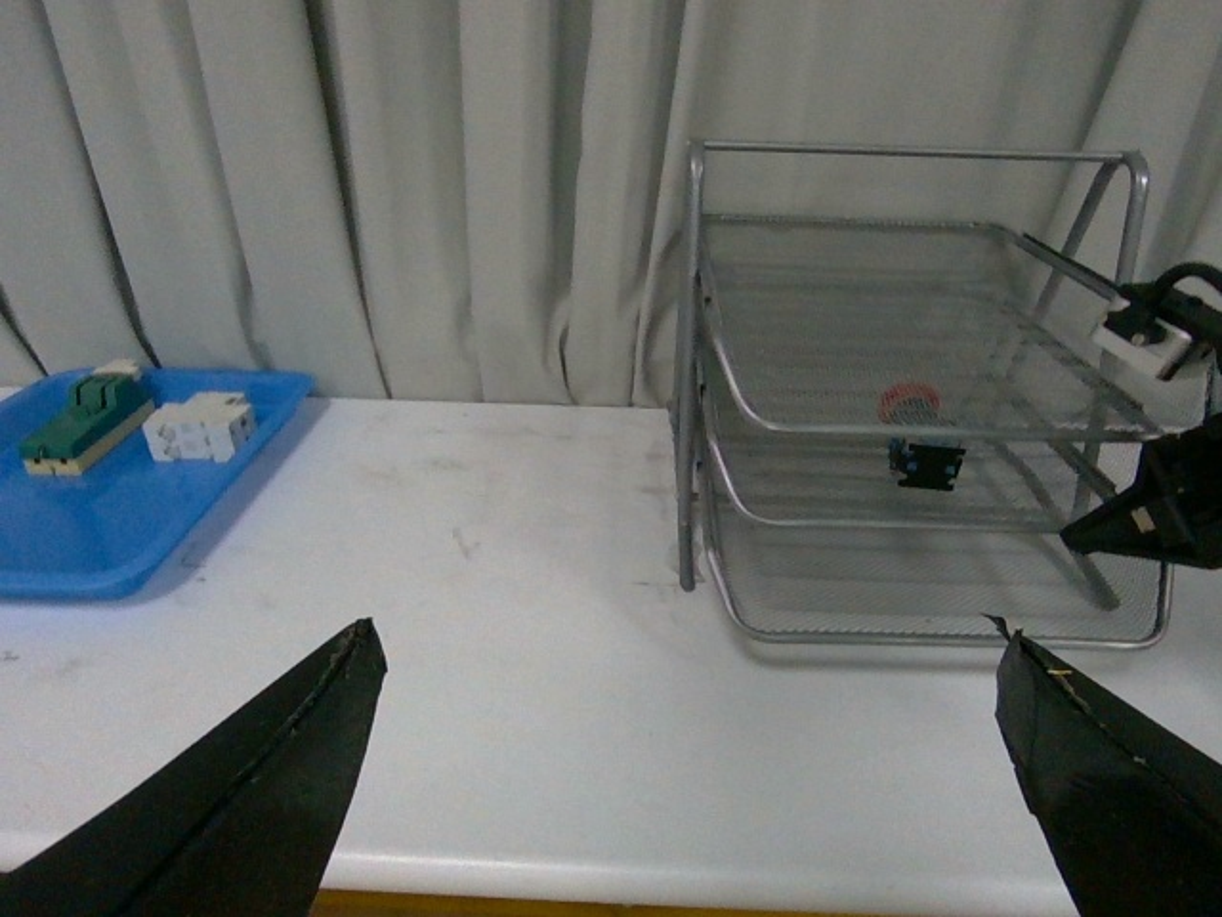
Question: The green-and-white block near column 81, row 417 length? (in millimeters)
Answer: 125 millimeters

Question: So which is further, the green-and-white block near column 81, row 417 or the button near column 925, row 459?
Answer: The green-and-white block

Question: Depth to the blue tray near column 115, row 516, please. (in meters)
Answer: 0.583 meters

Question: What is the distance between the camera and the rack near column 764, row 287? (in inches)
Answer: 26.1 inches

